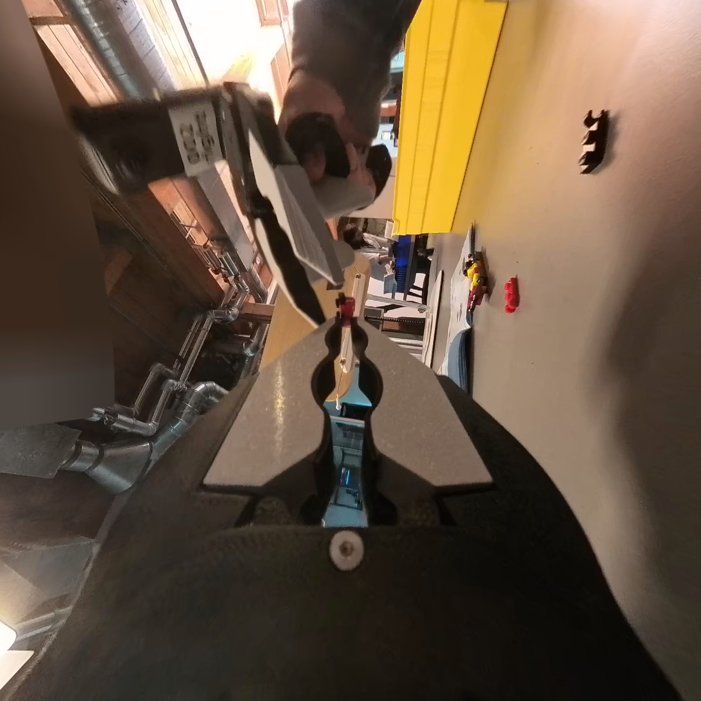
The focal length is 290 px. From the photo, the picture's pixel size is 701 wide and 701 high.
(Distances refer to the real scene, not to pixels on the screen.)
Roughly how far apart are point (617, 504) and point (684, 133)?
107mm

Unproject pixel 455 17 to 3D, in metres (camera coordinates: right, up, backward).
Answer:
(0.111, 0.353, -0.312)

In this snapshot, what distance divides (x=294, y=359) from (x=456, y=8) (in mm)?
433

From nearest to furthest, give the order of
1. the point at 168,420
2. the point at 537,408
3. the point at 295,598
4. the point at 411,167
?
the point at 295,598
the point at 537,408
the point at 411,167
the point at 168,420

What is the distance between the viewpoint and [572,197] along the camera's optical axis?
13.5 centimetres

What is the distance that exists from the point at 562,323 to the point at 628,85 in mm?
88

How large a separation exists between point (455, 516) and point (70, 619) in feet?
0.22

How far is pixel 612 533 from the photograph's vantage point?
87 mm

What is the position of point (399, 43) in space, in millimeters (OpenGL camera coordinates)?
(34, 214, -205)

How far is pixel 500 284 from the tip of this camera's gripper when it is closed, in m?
0.14

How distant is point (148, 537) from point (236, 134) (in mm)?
196

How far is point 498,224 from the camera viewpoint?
9.59 inches

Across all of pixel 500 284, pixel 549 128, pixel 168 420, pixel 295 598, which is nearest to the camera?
pixel 295 598

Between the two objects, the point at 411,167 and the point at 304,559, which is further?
the point at 411,167

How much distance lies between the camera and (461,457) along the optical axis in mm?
70

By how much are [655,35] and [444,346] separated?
0.35 m

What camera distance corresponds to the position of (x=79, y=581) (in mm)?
2078

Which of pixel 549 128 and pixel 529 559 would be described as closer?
pixel 529 559

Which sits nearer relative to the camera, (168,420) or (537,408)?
(537,408)

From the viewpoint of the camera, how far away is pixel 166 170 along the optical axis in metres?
0.19

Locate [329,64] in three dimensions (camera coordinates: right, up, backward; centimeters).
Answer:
(-1.4, 18.7, -19.2)

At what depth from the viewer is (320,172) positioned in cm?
17.0

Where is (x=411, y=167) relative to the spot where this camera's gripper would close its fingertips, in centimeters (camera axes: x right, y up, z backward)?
(9.0, 25.4, -28.1)

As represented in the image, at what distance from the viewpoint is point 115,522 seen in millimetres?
58

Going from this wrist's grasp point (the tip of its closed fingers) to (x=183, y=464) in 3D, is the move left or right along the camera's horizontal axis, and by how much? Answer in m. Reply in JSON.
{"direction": "left", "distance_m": 0.039}

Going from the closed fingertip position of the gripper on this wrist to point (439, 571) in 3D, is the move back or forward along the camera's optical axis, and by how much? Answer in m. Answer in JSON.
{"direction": "back", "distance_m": 0.104}

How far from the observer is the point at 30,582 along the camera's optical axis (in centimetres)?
176.9
